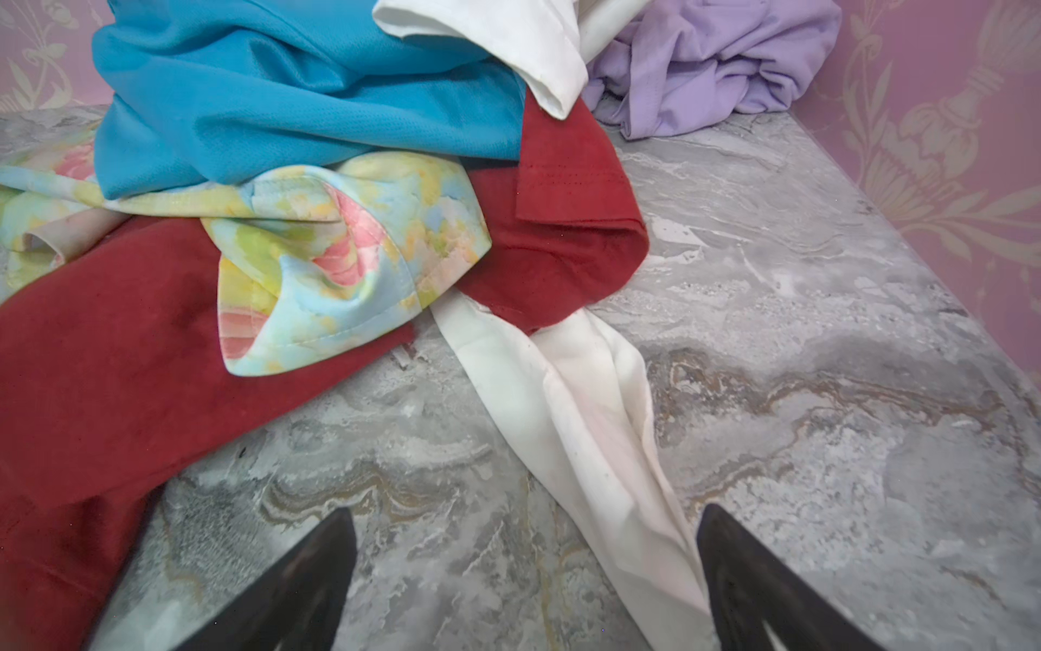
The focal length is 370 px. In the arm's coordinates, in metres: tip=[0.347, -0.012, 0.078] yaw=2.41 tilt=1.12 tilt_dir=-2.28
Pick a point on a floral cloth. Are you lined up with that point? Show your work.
Floral cloth: pixel (377, 269)
Where the gripper would land if it went straight down: (527, 558)
Error right in the picture ~ -0.053 m
Error up in the picture ~ 0.079 m
Picture right, in the arm's axes = (cos(yaw), sin(yaw)) = (cos(2.41), sin(2.41)) = (-0.744, 0.668)
Picture up, in the arm's axes = (-sin(yaw), cos(yaw)) = (-0.668, -0.744)
Move = error right * picture right + error up * picture up = -0.053 * (-0.744, 0.668) + 0.079 * (-0.668, -0.744) = (-0.013, -0.094) m
Target = tip + move = (0.347, -0.012) + (-0.013, -0.094) = (0.334, -0.106) m
Distance to move = sqrt((-0.013)**2 + (-0.094)**2) = 0.095 m
Lined up (within 0.02 m)? 0.095 >= 0.02, so no
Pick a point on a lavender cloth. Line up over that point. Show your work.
Lavender cloth: pixel (702, 59)
Where the gripper would land if it went straight down: (527, 558)
Error right in the picture ~ 0.140 m
Error up in the picture ~ 0.300 m
Picture right, in the arm's axes = (cos(yaw), sin(yaw)) = (cos(2.41), sin(2.41)) = (-0.744, 0.668)
Picture up, in the arm's axes = (-sin(yaw), cos(yaw)) = (-0.668, -0.744)
Move = error right * picture right + error up * picture up = 0.140 * (-0.744, 0.668) + 0.300 * (-0.668, -0.744) = (-0.305, -0.130) m
Target = tip + move = (0.347, -0.012) + (-0.305, -0.130) = (0.042, -0.142) m
Distance to move = sqrt((-0.305)**2 + (-0.130)**2) = 0.332 m
Already lined up (within 0.02 m)? 0.332 >= 0.02, so no
